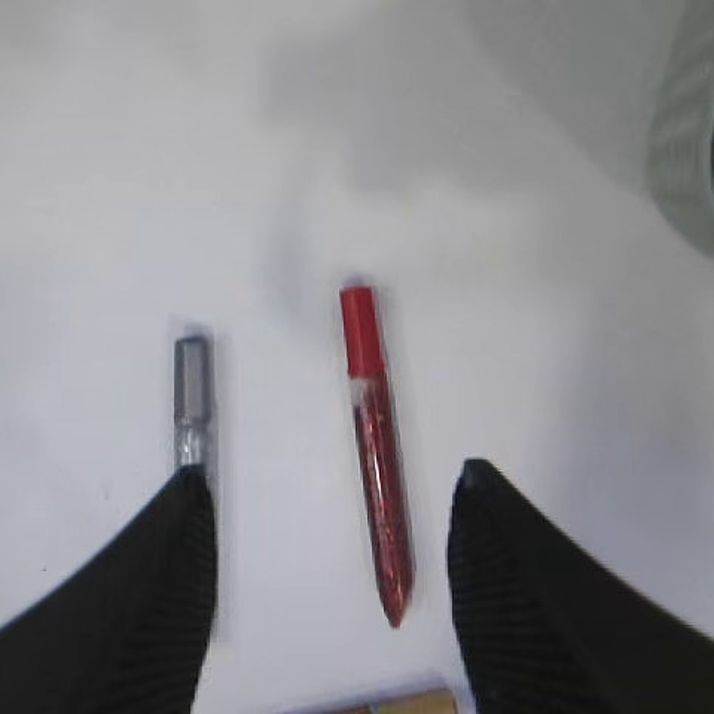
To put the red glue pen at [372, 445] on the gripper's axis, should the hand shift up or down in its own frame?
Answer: Go down.
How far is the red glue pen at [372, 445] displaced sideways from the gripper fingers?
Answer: 1.8 centimetres right, approximately.
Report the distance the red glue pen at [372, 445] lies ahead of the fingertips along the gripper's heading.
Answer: 11.9 centimetres or so.
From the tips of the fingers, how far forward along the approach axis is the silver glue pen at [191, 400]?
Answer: Roughly 13.5 centimetres.
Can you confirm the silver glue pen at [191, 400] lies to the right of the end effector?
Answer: Nope.
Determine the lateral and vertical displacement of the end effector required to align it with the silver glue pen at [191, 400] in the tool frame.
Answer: It's 4.8 centimetres left and 6.2 centimetres down.
